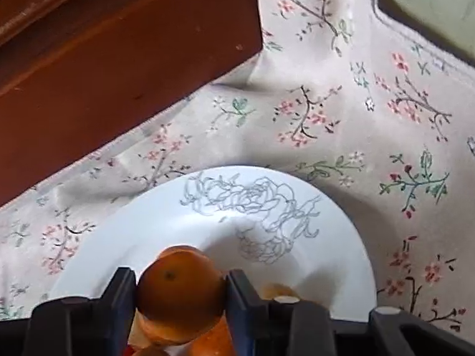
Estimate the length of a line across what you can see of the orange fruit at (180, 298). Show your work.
Actual size ≈ 2.8 cm
Edge pixels: (180, 249), (180, 338)
Size in the image = 338 - 249 = 89 px
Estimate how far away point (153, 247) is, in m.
0.300
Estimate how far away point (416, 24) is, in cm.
20.5
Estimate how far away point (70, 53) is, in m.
0.327
